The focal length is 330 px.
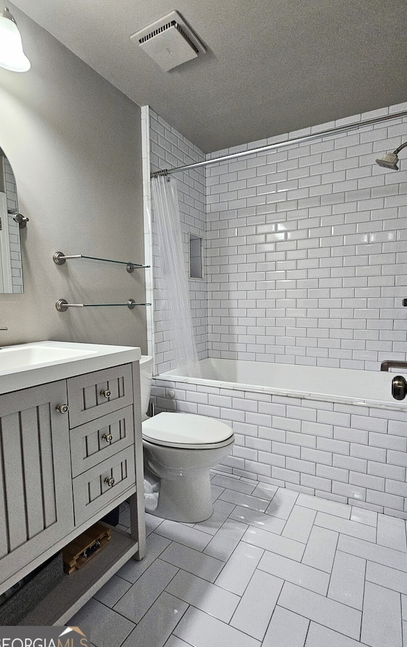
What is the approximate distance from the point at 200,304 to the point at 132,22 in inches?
82.2

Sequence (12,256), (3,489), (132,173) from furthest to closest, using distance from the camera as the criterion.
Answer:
(132,173), (12,256), (3,489)

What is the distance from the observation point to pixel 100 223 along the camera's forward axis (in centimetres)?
200

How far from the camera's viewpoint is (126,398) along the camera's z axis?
1.34 metres

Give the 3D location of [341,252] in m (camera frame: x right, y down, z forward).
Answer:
(1.13, -0.58, 2.70)

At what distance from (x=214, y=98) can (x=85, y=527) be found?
2.56 m

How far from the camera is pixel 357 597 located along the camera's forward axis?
4.17 feet

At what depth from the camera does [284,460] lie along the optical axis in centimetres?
201

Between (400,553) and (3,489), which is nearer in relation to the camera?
(3,489)

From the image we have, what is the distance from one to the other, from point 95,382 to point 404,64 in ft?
7.99

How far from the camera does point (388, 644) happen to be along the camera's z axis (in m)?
1.10

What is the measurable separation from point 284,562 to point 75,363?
125 cm

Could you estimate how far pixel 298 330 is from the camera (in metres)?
2.91

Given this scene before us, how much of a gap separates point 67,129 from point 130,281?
0.94 metres

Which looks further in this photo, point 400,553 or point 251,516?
point 251,516

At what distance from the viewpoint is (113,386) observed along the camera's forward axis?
128 cm

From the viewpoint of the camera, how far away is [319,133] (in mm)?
1866

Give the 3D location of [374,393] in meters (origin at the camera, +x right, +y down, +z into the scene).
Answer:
(1.34, 0.55, 2.60)

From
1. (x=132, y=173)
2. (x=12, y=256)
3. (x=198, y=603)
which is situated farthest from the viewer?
(x=132, y=173)

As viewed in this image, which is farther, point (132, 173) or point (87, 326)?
point (132, 173)

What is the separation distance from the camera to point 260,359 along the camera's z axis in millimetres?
3098

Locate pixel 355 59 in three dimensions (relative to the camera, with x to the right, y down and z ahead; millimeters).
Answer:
(859, -1501, 1882)

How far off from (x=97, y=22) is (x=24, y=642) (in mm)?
2490
